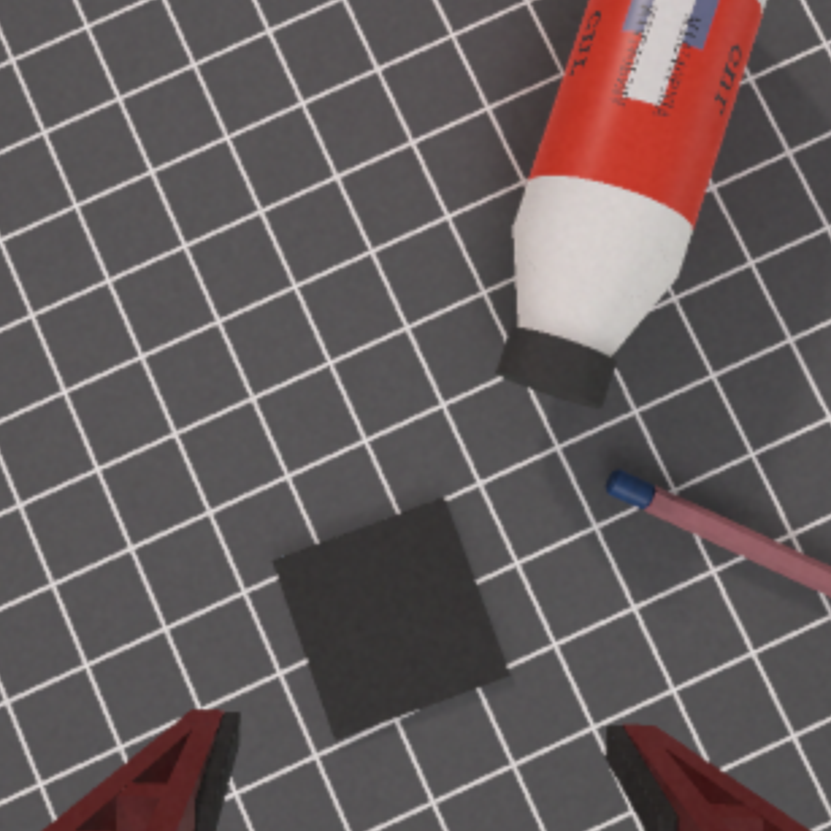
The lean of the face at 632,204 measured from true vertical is 85°.
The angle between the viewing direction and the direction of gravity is 2°.
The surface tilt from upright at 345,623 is 90°.
